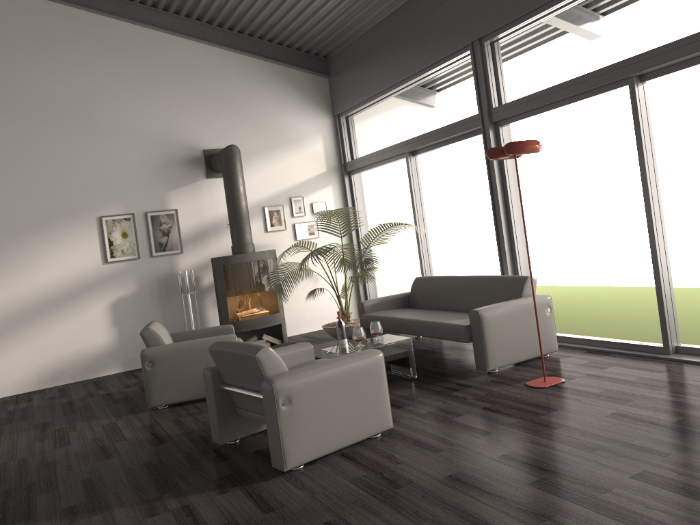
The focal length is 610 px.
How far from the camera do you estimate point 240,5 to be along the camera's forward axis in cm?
752

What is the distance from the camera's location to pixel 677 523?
2.35 metres

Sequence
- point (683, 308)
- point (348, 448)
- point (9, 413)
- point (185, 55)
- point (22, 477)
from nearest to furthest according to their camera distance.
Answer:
point (348, 448)
point (22, 477)
point (9, 413)
point (683, 308)
point (185, 55)

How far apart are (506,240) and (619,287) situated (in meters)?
3.71

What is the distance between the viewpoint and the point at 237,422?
4052 millimetres

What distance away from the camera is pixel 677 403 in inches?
145

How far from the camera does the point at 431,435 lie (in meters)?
3.72

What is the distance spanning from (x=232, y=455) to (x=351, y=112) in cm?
578

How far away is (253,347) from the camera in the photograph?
3554mm

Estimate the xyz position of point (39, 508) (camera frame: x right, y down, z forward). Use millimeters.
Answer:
(-1739, 1507, 3391)

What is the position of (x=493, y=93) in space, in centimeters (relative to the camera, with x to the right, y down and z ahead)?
(145, -146, 609)

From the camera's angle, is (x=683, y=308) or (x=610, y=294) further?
(x=610, y=294)

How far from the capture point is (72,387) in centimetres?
683

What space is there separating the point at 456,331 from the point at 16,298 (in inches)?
199

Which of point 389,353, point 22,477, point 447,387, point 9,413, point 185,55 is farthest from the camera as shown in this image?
point 185,55

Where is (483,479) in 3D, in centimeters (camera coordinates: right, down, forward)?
(66, 119, 299)

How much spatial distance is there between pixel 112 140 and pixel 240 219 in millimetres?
1861

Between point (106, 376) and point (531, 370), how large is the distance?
503cm

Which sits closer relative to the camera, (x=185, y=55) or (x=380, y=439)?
(x=380, y=439)

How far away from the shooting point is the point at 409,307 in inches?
271

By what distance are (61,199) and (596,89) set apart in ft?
19.5

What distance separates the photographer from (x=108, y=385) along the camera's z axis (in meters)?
6.67

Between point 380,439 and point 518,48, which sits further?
point 518,48
